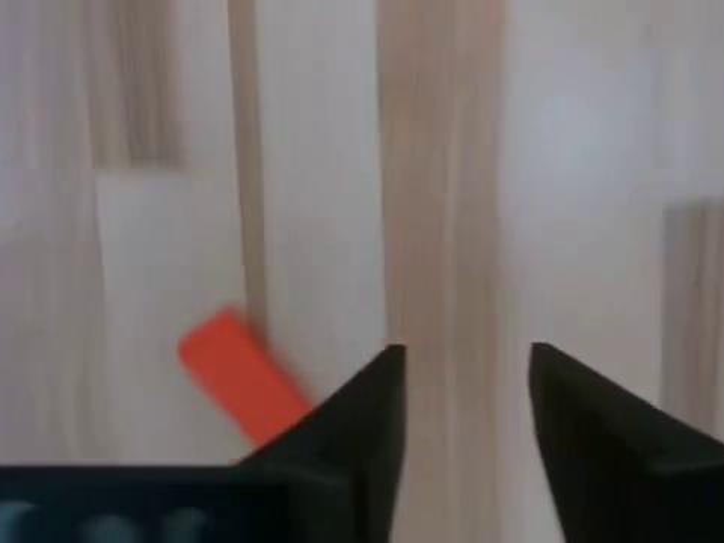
- If you stretched a string from point 109,288 straight to point 305,373, how long would it be? Use cm. No need to be exact. Return JSON.
- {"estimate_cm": 7}
- From where this photo was taken, how far away is point 305,373? Use cm. No need to be exact. Return JSON.
- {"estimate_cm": 16}
- For this image, determine the depth of point 205,211. Use cm. No need to be exact. Return JSON.
- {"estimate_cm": 16}
- From this vantage point, how far off is point 392,33? Use cm. No need to be exact. Return JSON.
- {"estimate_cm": 15}
- How far is it from point 392,33 over to point 227,252? Use cm. No need to be exact. Return JSON.
- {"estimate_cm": 9}
- Estimate the camera's range to point 227,252. Use cm. No need to be exact. Return JSON.
- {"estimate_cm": 16}
